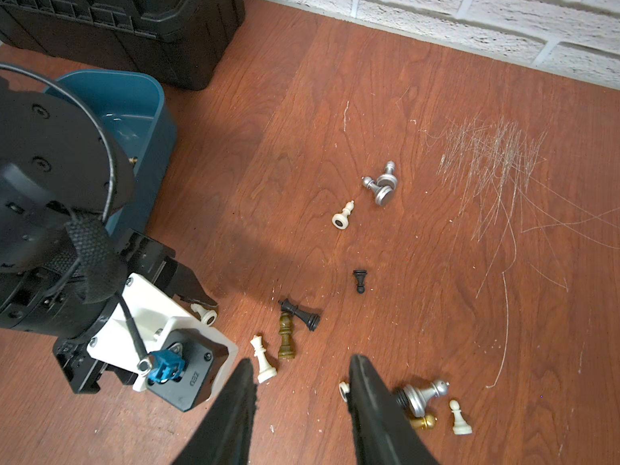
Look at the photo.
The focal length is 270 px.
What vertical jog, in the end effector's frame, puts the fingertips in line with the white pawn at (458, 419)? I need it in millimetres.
Shift 176 millimetres down.

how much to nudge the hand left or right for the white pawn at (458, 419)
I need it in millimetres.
Around 140 millimetres right.

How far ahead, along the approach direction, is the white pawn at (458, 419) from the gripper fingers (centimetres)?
8.5 centimetres or so.

